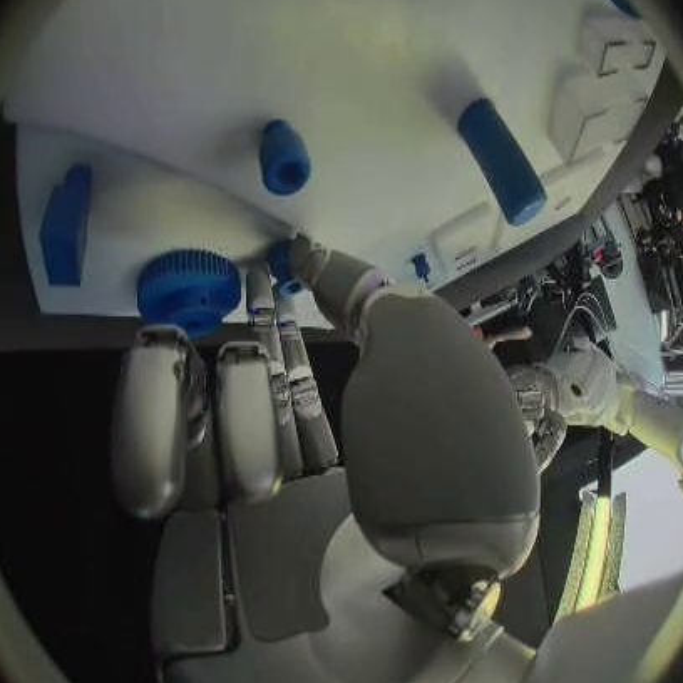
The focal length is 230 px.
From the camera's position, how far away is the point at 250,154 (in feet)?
0.186

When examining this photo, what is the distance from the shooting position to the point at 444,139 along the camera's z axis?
0.071 metres

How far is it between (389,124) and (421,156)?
2.4cm

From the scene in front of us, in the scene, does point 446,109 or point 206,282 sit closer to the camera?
point 446,109

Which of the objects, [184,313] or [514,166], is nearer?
[514,166]

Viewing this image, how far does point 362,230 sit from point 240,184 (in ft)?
0.263

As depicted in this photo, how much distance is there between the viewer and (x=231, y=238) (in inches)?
3.78

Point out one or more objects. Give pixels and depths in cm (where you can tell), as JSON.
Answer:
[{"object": "blue gear", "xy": [190, 287], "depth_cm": 9.7}, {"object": "short blue cylinder", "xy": [287, 156], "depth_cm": 5.0}, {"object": "blue block", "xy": [66, 223]}]

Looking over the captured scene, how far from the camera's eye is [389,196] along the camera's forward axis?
0.104 m

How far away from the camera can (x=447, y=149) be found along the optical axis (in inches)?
3.02

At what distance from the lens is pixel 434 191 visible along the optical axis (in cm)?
10.7

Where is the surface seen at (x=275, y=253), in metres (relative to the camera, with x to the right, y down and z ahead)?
(-0.036, -0.038, 0.115)

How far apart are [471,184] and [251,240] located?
12.5 centimetres

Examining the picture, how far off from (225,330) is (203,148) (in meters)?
0.176

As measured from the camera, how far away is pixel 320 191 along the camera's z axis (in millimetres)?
87

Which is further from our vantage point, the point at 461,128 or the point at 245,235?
the point at 245,235

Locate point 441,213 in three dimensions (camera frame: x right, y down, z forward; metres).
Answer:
(0.067, -0.069, 0.134)

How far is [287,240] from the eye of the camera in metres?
0.113
